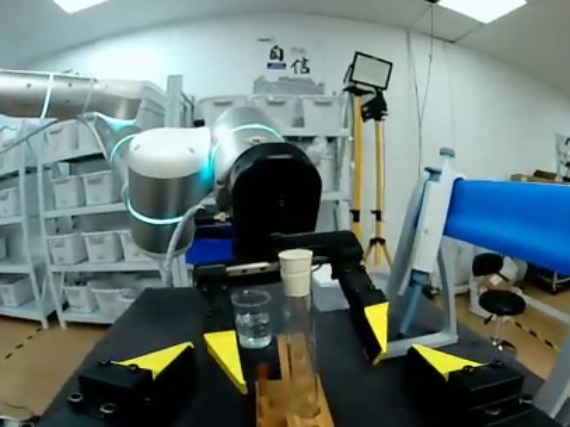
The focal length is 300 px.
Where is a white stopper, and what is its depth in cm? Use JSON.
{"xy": [294, 261], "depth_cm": 17.5}
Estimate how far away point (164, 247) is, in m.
0.37
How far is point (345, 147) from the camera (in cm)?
215.6
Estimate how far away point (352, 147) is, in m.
1.80
